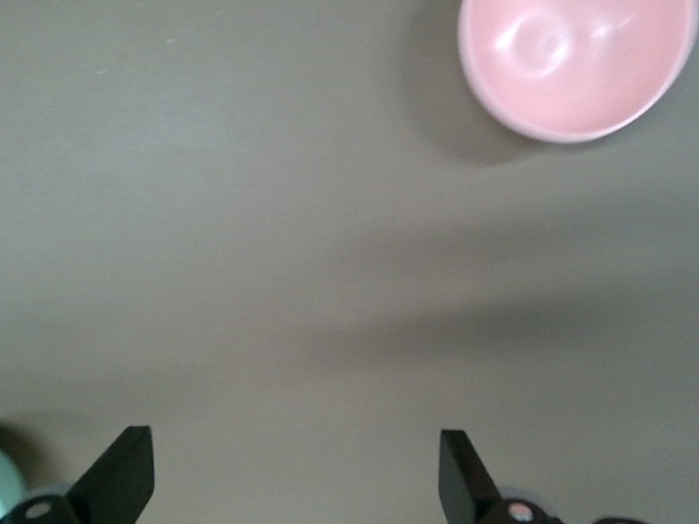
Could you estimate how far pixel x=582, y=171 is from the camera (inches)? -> 14 inches
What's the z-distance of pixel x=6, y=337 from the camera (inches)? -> 16 inches
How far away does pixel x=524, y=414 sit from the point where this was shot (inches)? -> 16 inches
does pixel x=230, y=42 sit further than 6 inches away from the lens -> yes
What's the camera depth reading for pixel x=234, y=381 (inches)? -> 16 inches
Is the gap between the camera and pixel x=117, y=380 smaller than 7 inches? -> no
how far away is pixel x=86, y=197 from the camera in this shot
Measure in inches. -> 15 inches
